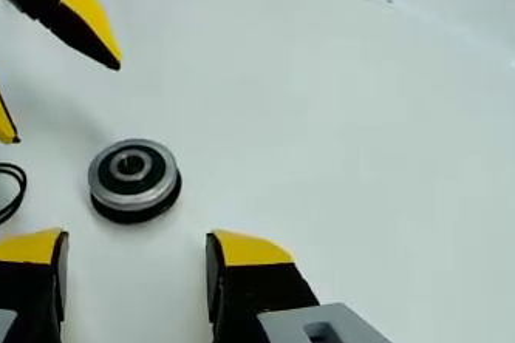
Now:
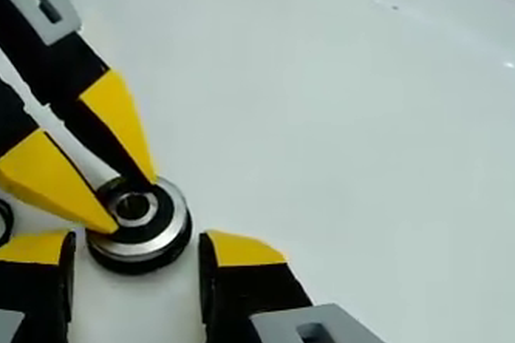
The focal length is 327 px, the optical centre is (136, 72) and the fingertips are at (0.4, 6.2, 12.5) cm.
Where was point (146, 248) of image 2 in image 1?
[141, 199]
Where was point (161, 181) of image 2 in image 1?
[156, 145]
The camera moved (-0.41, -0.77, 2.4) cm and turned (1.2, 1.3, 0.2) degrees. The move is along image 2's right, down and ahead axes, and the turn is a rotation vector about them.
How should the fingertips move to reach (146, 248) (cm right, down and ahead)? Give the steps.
Same point in image 1: (141, 199)
Lens distortion: too large to triangulate
Depth by eye ~ 10.5 cm
Right of the camera ~ 0.4 cm
Down from the camera ~ 6.3 cm
From the fingertips = (right, down, depth) - fingertips = (0.4, 6.3, 10.5) - (0.4, 6.2, 12.5) = (0.0, 0.1, -2.0) cm
Would the fingertips close on that exact spot? yes
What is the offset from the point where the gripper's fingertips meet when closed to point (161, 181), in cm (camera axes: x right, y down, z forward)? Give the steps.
Same point in image 1: (156, 145)
Lens distortion: too large to triangulate
Depth by eye ~ 13.1 cm
Right of the camera ~ 1.0 cm
Down from the camera ~ 4.6 cm
From the fingertips = (right, down, depth) - fingertips = (1.0, 4.6, 13.1) - (0.4, 6.2, 12.5) = (0.6, -1.6, 0.6) cm
Would the fingertips close on that exact spot? maybe
